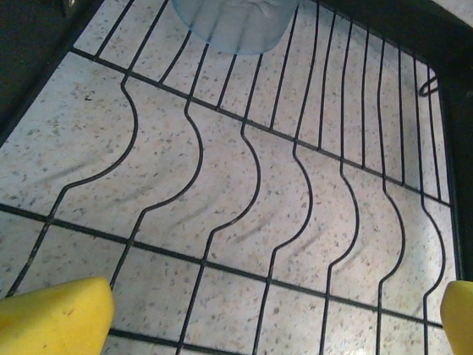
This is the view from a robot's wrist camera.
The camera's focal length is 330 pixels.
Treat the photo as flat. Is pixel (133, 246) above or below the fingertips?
Above.
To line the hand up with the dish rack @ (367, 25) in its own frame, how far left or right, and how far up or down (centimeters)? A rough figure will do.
9 centimeters right, 6 centimeters up.
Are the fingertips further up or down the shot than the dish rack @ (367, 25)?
Down.
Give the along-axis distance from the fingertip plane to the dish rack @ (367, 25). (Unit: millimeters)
Around 304 millimeters.
